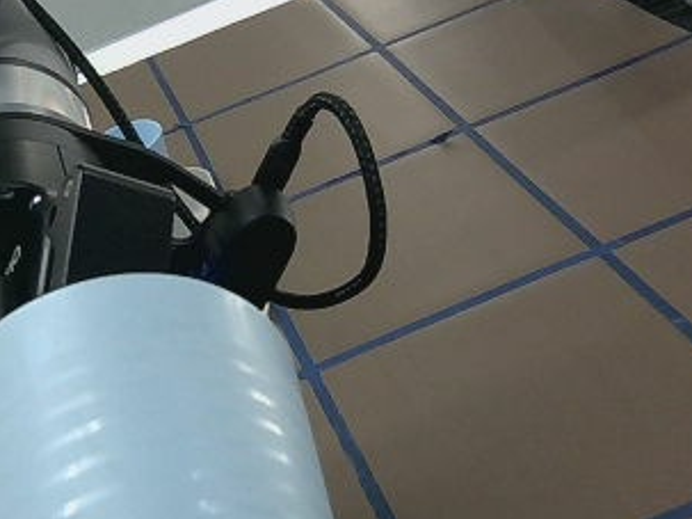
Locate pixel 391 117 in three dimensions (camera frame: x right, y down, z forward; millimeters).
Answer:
(45, -142, 1075)

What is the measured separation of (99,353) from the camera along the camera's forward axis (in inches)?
7.22

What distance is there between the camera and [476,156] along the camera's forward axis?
98.3cm

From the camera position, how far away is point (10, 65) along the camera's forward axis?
38.4 centimetres

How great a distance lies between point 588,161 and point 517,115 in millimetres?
111

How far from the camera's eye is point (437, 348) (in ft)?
2.585

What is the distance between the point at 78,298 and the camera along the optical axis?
193mm

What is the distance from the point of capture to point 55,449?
17.1 centimetres

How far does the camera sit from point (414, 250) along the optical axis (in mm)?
890

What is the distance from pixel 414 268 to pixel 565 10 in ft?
1.449

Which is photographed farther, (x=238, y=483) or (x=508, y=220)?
(x=508, y=220)

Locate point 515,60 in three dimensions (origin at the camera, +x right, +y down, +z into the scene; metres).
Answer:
(0.171, -0.203, 1.106)

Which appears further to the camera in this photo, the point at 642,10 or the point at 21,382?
the point at 642,10

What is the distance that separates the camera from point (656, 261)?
2.652 ft

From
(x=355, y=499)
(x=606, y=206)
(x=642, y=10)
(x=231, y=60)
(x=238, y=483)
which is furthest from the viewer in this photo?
(x=231, y=60)

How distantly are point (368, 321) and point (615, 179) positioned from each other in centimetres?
24.2

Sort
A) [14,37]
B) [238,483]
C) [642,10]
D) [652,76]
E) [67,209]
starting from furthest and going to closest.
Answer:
[642,10], [652,76], [14,37], [67,209], [238,483]

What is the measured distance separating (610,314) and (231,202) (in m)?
0.473

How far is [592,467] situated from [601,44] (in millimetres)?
549

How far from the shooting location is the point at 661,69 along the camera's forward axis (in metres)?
1.024

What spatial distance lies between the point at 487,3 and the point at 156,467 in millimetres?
1133

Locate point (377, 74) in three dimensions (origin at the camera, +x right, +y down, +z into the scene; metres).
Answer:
(0.034, -0.201, 1.162)

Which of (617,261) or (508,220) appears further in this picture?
(508,220)
